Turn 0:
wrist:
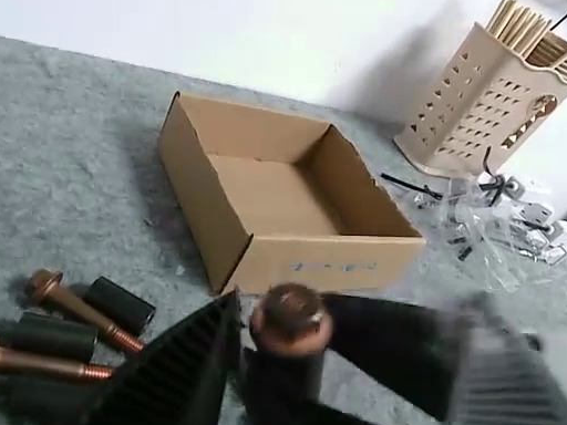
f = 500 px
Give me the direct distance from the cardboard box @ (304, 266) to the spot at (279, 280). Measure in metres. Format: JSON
{"value_m": 0.018}

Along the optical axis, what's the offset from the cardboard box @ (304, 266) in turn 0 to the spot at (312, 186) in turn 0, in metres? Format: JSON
{"value_m": 0.137}

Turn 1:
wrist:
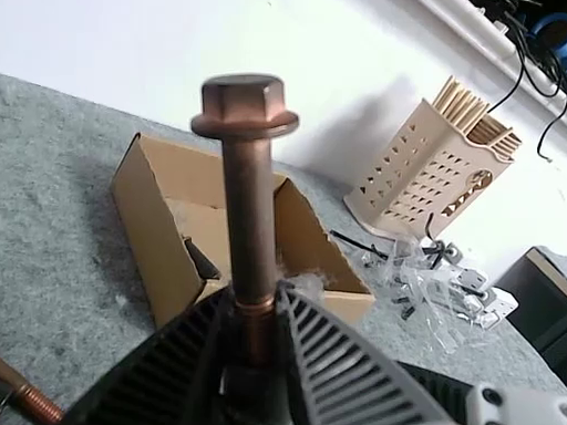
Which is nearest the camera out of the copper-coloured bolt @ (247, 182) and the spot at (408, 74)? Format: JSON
{"value": "copper-coloured bolt @ (247, 182)"}

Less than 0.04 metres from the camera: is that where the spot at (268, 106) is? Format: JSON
{"value": false}

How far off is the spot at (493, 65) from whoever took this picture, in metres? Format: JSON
{"value_m": 0.690}

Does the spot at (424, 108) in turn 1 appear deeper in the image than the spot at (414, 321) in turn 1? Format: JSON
{"value": true}

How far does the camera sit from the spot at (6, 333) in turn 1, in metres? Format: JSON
{"value_m": 0.231}

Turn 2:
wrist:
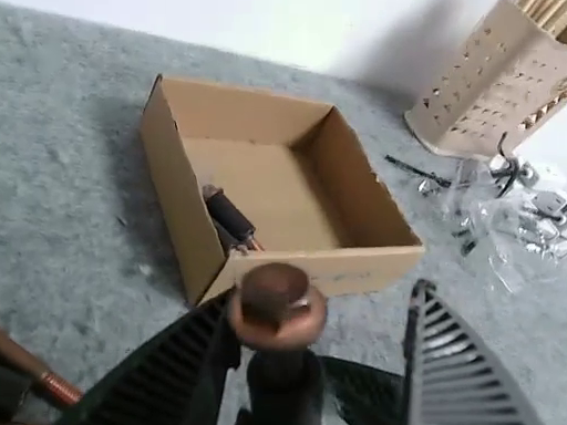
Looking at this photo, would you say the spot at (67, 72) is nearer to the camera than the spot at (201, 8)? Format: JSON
{"value": true}

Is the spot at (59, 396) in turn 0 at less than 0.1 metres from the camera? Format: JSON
{"value": false}

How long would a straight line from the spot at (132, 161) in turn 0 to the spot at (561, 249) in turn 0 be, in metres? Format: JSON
{"value_m": 0.484}

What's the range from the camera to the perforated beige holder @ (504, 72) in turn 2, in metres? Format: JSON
{"value_m": 0.499}

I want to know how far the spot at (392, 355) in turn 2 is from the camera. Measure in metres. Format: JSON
{"value_m": 0.322}

